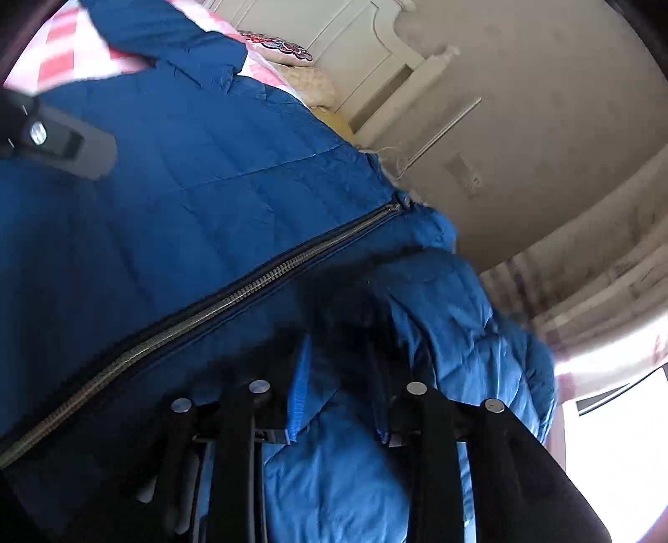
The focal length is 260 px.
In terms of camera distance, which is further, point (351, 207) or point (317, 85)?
point (317, 85)

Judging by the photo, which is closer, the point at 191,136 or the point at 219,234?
the point at 219,234

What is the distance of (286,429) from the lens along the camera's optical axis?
64 millimetres

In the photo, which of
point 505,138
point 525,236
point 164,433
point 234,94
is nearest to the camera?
point 164,433

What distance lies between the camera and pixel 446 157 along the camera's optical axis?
2.793 ft

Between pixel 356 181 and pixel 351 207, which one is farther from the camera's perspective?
pixel 356 181

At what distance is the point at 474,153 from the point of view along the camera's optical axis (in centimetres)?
79.4

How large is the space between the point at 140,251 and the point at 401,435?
130 mm

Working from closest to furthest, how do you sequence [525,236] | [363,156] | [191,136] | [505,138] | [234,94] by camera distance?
1. [191,136]
2. [234,94]
3. [363,156]
4. [505,138]
5. [525,236]

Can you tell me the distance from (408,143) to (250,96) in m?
0.810

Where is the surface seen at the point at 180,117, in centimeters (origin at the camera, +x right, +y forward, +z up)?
(-12.6, 15.3, 12.8)

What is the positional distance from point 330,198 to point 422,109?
87.1 cm

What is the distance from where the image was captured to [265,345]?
12.2 cm

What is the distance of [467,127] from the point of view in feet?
2.478

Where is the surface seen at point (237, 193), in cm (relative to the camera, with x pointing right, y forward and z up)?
(-6.4, 15.4, 5.4)

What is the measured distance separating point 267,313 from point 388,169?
2.824ft

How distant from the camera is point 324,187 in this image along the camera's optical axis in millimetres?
223

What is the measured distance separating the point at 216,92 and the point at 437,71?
33.39 inches

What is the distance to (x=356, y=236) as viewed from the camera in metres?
0.209

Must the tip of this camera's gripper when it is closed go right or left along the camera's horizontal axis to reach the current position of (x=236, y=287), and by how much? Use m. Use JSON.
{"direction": "left", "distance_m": 0.051}

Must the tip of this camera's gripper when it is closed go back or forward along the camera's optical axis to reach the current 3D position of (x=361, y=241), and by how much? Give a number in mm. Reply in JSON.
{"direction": "forward", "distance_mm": 80}

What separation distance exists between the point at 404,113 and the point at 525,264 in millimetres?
693

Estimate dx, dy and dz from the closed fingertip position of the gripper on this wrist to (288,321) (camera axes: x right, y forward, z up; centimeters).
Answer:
(-2.6, 0.7, 1.2)

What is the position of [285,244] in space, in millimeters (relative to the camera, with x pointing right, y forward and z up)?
(-31, 159, 19)

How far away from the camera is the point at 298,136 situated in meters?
0.250

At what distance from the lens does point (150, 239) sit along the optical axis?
10.0 centimetres

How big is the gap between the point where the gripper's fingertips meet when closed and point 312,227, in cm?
9.1
